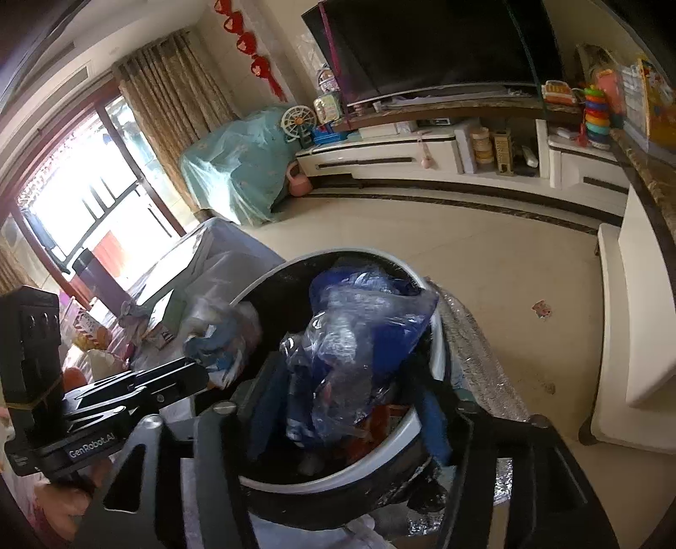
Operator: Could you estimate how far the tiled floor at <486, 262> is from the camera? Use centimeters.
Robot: 71.9
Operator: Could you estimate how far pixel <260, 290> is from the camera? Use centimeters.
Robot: 23.1
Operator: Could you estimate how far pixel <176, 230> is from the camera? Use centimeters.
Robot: 197.1
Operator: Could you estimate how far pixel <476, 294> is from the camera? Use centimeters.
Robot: 66.5
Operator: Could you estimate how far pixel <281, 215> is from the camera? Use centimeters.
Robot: 154.6
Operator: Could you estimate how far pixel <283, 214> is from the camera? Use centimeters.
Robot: 154.0
